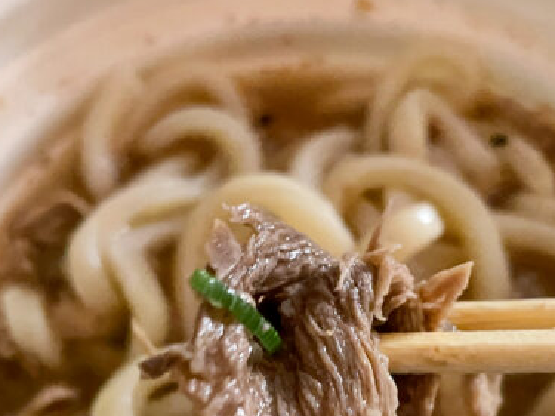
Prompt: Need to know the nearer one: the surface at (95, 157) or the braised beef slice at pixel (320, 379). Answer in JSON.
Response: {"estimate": "braised beef slice at pixel (320, 379)"}

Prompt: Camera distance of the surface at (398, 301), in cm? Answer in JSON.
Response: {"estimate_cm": 18.5}

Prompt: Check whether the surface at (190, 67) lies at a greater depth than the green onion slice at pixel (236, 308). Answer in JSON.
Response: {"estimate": true}

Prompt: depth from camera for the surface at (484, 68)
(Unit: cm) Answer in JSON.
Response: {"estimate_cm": 22.9}

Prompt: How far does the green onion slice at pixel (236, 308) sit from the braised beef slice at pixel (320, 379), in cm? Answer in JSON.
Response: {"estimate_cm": 1.6}

